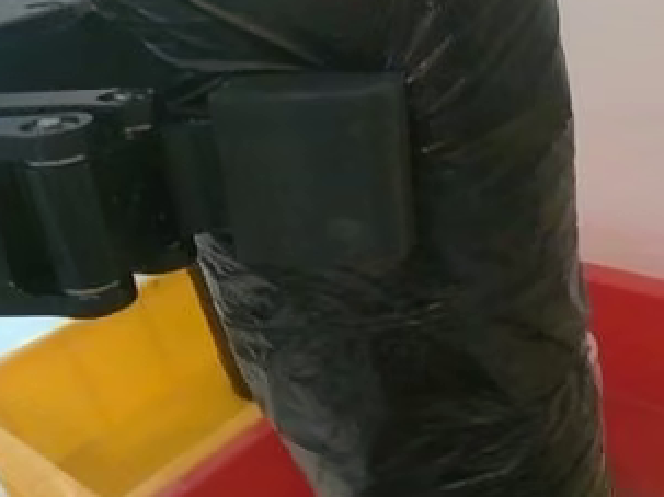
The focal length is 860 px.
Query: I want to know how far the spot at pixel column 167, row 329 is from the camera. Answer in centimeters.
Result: It's about 53.4cm away.
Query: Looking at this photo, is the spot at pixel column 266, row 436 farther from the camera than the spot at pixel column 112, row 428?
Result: no
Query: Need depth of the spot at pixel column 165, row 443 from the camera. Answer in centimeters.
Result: Maybe 49.4cm.
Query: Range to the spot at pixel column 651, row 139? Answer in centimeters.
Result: Its depth is about 45.3cm.
